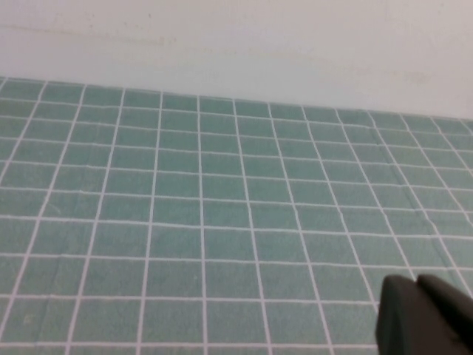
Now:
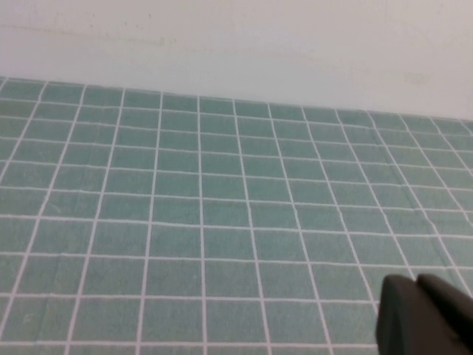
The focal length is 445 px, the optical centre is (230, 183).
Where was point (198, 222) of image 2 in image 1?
[198, 223]
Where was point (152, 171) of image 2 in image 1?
[152, 171]
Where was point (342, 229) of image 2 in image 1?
[343, 230]
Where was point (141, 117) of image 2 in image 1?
[141, 117]
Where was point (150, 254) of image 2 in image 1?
[150, 255]
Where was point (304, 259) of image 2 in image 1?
[304, 260]
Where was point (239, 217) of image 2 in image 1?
[239, 218]
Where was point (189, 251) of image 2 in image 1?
[190, 252]
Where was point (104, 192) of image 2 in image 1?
[104, 193]
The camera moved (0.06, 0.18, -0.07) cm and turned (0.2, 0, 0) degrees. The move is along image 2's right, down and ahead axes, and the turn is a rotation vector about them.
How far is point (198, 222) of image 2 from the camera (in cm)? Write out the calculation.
In image 1: (198, 223)
Lens distortion: small
Corrected for the turn = (198, 223) rotated by (-0.2, 0, 0) degrees = (198, 225)
Disparity in y = 225 − 222 = 3 px, too small to triangulate
Depth ≈ 39.0 cm
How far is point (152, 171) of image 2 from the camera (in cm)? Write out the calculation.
In image 1: (152, 171)
Lens distortion: small
Corrected for the turn = (152, 171) rotated by (-0.2, 0, 0) degrees = (152, 173)
Disparity in y = 173 − 171 = 2 px, too small to triangulate
Depth ≈ 43.2 cm
